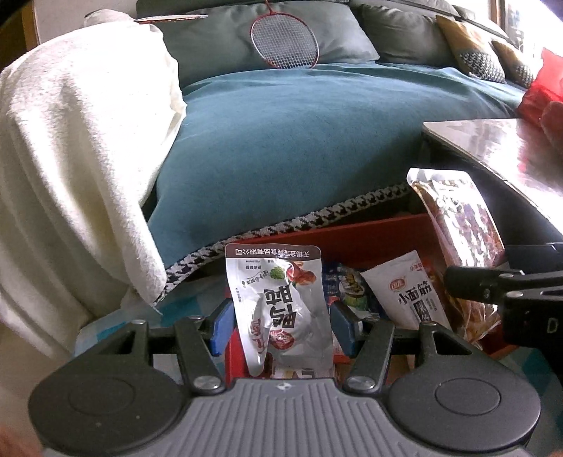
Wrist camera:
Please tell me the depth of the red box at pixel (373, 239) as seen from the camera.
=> ~29 centimeters
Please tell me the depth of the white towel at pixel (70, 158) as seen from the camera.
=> ~17 centimeters
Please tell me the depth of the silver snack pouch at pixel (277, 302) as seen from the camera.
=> ~16 centimeters
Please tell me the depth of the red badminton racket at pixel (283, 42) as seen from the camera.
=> ~60 centimeters
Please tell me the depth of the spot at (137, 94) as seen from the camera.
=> ~25 centimeters
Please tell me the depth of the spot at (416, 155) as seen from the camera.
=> ~32 centimeters
